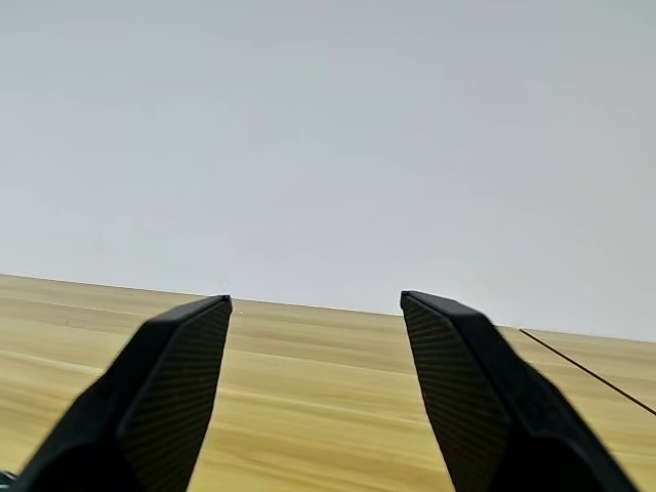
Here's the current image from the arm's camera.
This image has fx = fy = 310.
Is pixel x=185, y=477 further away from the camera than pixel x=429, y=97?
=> No
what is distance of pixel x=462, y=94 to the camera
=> Looks like 49.9 cm.
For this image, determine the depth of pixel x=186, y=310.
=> 7.9 cm from the camera.
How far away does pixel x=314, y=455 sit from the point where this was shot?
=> About 24.1 cm.
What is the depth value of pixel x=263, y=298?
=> About 63.1 cm from the camera.
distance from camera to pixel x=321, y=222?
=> About 58.2 cm.
